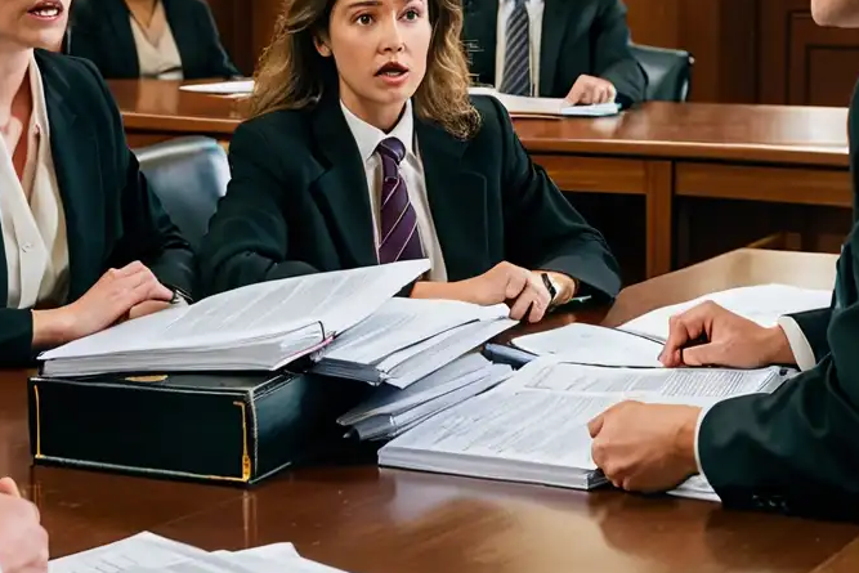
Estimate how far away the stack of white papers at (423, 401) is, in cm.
194.4
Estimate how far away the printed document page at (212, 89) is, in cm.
573.4
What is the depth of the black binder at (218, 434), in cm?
177.8
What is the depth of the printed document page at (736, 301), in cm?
250.6
